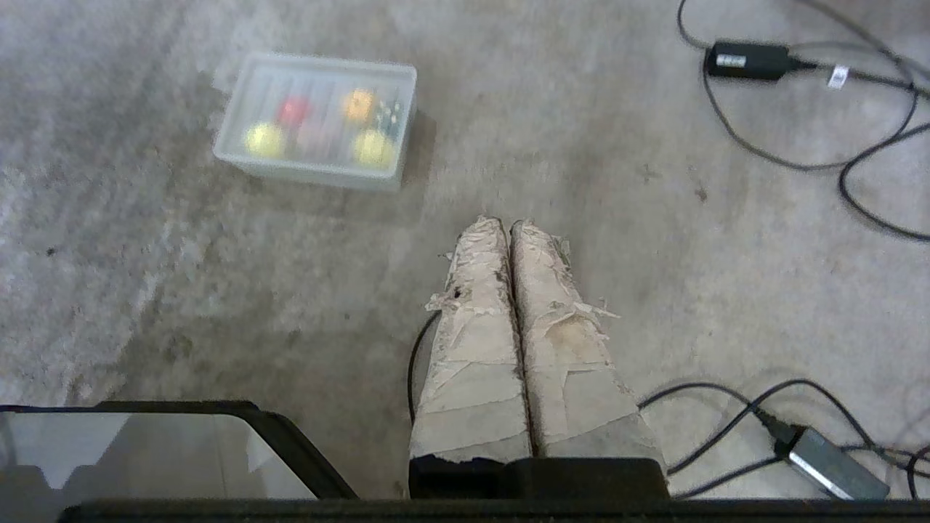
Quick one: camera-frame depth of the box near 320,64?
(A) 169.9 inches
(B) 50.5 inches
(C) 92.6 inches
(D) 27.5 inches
D
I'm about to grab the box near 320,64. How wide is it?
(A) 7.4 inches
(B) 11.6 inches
A
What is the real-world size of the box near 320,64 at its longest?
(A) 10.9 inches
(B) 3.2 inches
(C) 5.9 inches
A
